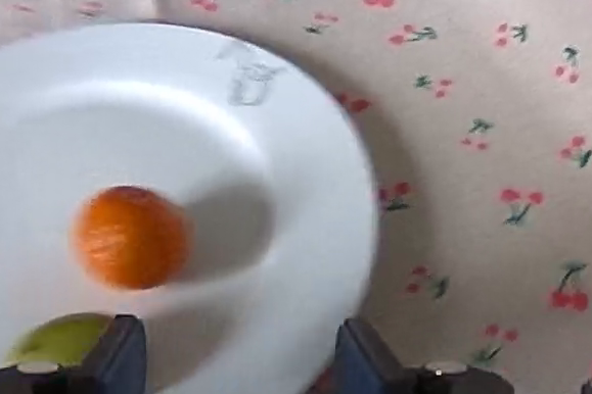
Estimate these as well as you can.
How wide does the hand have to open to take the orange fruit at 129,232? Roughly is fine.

36 millimetres

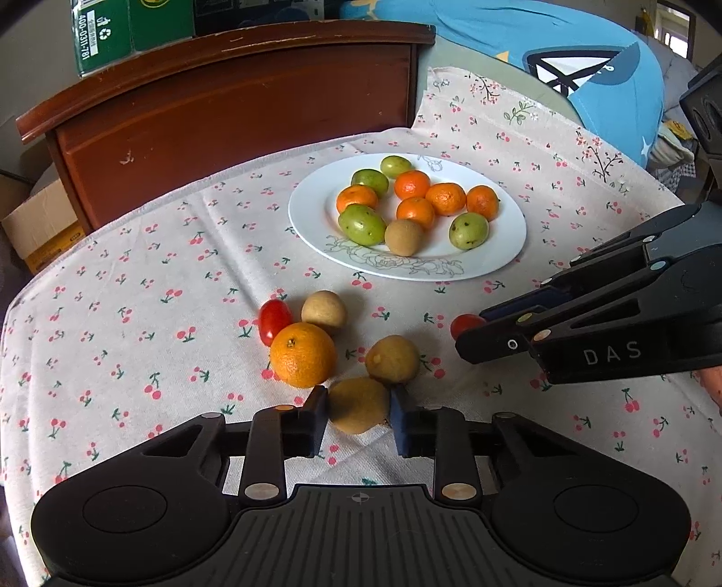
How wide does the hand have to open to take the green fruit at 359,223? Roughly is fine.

35 millimetres

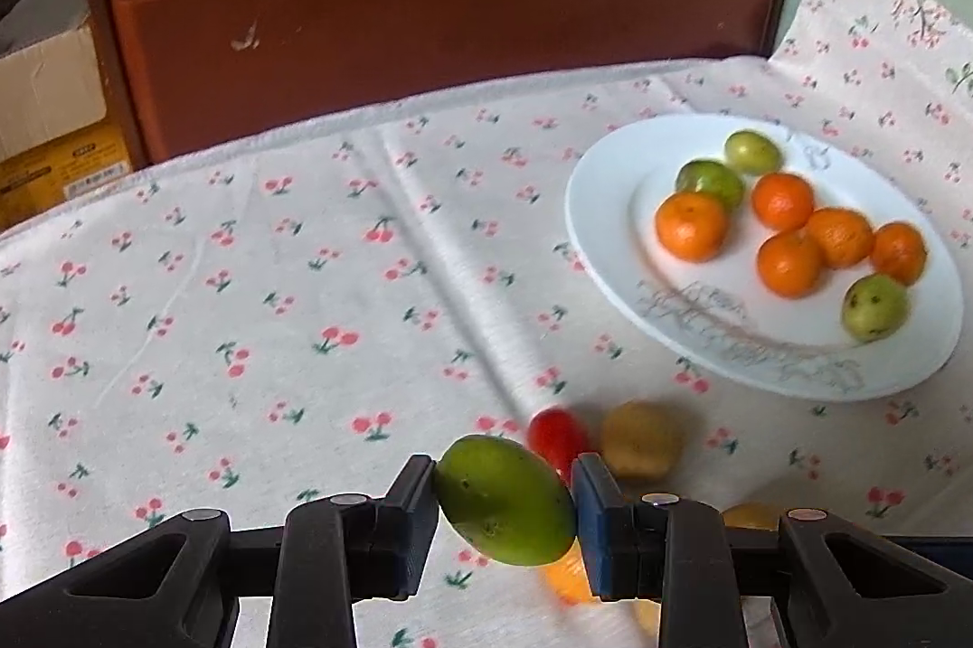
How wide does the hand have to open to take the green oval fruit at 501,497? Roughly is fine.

24 millimetres

